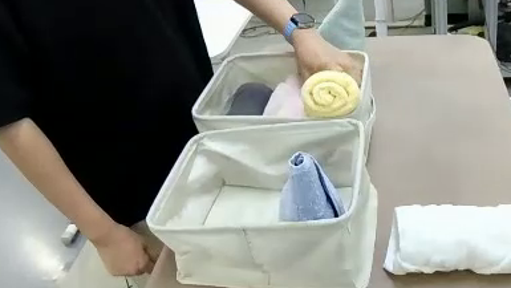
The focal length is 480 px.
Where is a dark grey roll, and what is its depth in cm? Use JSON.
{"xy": [250, 101], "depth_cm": 87.9}
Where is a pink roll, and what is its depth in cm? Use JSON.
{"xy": [284, 101], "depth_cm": 84.5}
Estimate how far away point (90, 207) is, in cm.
72.5
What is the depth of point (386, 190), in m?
0.756
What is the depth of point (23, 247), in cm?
218.4
